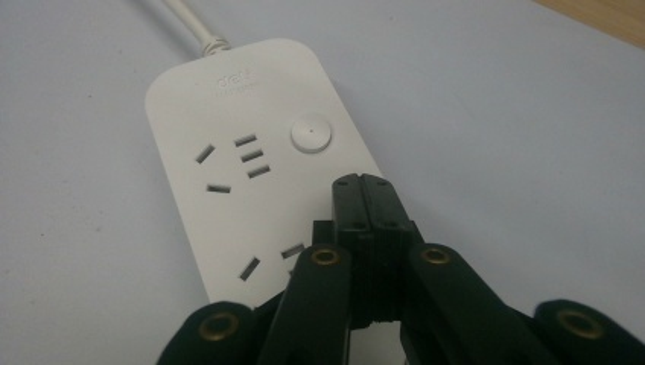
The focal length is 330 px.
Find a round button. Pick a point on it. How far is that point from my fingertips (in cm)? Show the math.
Where the fingertips would meet: at (348, 201), depth: about 11.2 cm
Round button: at (312, 126), depth: about 11.4 cm
Forward = object depth - fingertip depth = 11.4 - 11.2 = 0.2 cm
Right of the fingertips: about -1.2 cm
Down from the fingertips: about -2.6 cm
Distance = sqrt(forward^2 + right^2 + down^2) = sqrt(0.2^2 + (-1.2)^2 + (-2.6)^2) = 2.9 cm
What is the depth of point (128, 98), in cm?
14.8
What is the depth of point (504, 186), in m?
0.15
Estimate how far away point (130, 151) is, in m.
0.14
